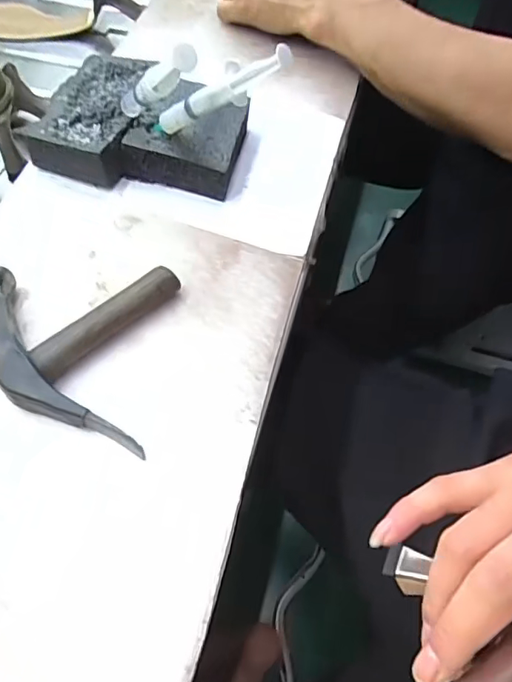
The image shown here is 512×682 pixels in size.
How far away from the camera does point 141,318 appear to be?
13.56 inches

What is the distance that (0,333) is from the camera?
31.9cm

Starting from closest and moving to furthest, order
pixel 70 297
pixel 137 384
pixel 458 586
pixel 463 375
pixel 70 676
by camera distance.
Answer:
pixel 458 586
pixel 70 676
pixel 137 384
pixel 70 297
pixel 463 375

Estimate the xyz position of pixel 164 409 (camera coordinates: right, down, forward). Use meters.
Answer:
(-0.058, 0.043, 0.323)

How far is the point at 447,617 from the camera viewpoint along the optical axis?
0.22 metres

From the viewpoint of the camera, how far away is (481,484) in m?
0.25

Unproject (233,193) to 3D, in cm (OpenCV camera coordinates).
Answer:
(-1.9, -12.2, 42.6)

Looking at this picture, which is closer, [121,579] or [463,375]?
[121,579]

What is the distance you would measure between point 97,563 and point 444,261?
2.080ft

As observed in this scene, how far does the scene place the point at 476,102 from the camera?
17.75 inches

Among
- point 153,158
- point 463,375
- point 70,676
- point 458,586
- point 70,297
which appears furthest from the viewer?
point 463,375

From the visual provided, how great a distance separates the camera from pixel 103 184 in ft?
1.35

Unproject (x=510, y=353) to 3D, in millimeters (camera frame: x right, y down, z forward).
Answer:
(519, 26, 1066)

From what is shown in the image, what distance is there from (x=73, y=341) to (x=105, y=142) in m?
0.17

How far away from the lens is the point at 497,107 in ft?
1.47

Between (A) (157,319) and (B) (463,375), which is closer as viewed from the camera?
(A) (157,319)

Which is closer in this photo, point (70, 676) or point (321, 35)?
point (70, 676)

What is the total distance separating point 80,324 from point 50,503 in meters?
0.11

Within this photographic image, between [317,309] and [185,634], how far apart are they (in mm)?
601

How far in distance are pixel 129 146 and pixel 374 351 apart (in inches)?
20.62

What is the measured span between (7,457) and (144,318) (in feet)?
0.40

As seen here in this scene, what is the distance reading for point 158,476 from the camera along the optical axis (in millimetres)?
305

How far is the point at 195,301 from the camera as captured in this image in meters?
0.37
